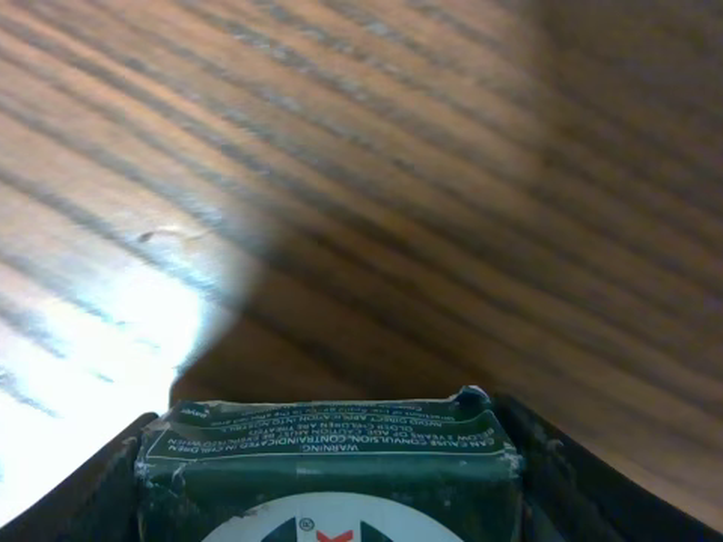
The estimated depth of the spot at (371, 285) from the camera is 10 cm.
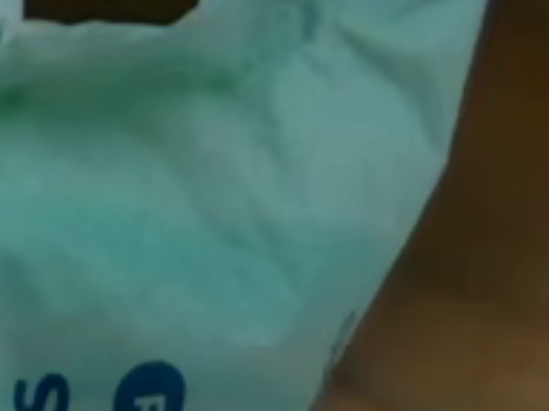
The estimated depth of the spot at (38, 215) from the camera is 7 cm.
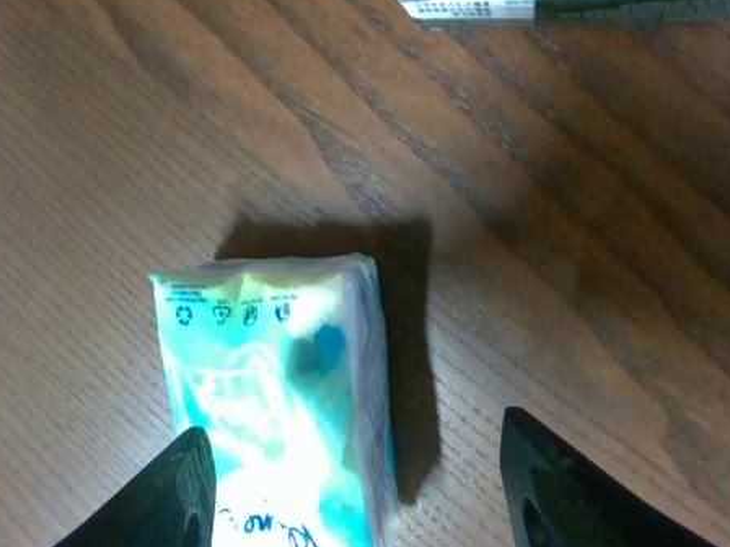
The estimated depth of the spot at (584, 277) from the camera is 12 cm.
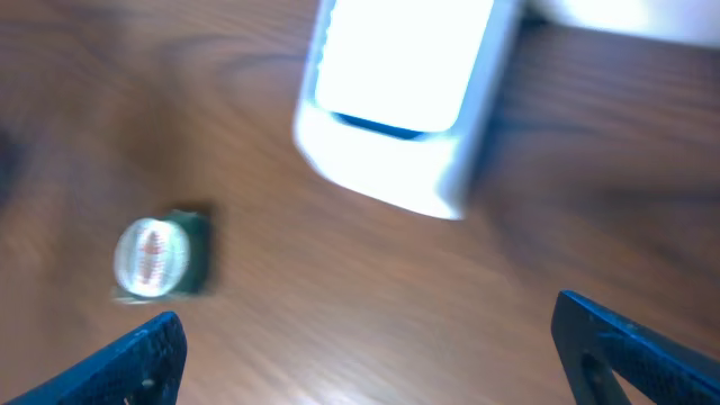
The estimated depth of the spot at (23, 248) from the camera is 37 cm.
